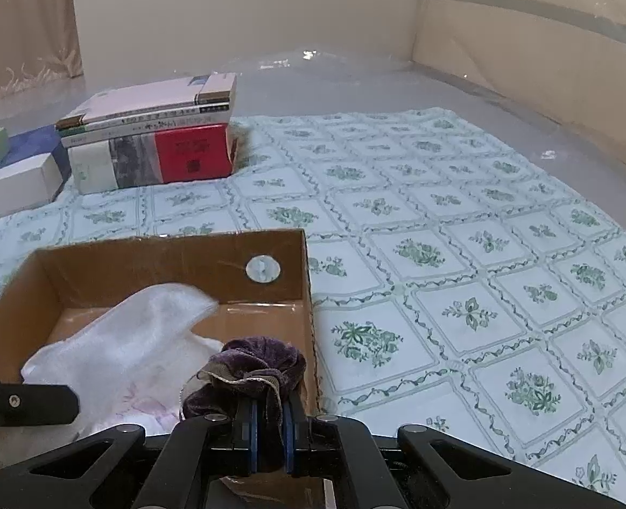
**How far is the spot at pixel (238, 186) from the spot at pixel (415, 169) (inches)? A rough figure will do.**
10 in.

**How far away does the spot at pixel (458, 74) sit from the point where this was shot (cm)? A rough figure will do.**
125 cm.

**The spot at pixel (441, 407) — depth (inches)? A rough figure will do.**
10 in.

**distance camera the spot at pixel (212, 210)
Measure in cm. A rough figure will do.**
42 cm.

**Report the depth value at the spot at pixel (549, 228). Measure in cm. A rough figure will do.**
45 cm.

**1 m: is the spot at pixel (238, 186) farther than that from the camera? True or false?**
False.

